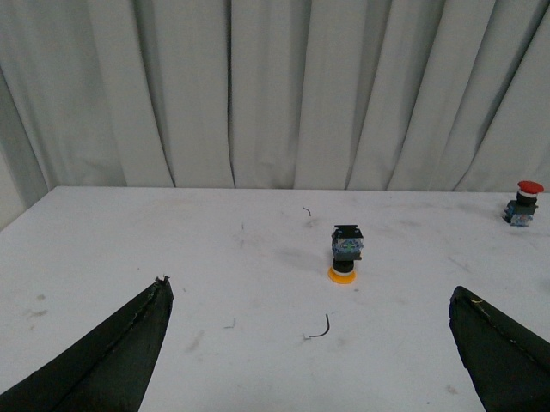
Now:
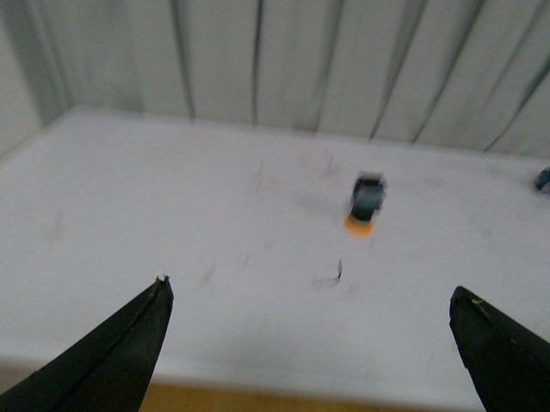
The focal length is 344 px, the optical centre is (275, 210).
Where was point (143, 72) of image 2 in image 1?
[123, 148]
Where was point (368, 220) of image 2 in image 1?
[350, 268]
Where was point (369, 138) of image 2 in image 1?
[344, 189]
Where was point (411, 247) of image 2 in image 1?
[395, 291]
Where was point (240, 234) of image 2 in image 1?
[225, 296]
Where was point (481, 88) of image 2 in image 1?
[438, 135]
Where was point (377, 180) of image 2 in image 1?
[353, 230]
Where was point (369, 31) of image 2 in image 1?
[330, 94]
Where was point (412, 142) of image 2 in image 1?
[384, 189]
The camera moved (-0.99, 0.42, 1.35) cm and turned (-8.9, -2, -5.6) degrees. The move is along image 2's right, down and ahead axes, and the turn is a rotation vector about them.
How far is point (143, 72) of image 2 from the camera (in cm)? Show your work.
Same point in image 1: (123, 148)
Lens distortion: small
With the camera's turn undone = (123, 148) rotated by (8.9, 2, 5.6) degrees = (140, 78)
Parallax in y = 78 - 72 = 6 px, too small to triangulate
Estimated depth ≈ 59.6 cm
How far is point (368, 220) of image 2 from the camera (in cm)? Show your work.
Same point in image 1: (350, 268)
Lens distortion: small
With the camera's turn undone = (350, 268) rotated by (8.9, 2, 5.6) degrees = (358, 222)
Parallax in x = 358 - 368 = -10 px
Pixels from centre = 358 - 275 = 83 px
Depth = (focal length × move right - pixels from centre × move ahead) / parallax = (344 × (-0.99) - 83 × 1.35) / (-10) = (-340.56 - 112.05) / (-10) = -452.61 / (-10) = 45.3 cm
